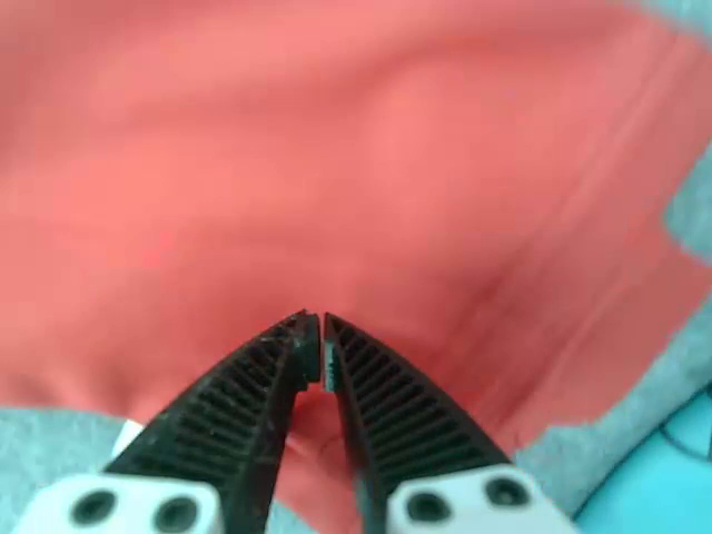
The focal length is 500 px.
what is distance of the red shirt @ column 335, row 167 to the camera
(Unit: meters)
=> 0.131 m.
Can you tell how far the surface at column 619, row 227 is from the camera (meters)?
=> 0.134 m.
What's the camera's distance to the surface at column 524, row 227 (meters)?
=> 0.135 m.
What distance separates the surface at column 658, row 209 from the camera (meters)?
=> 0.133 m.
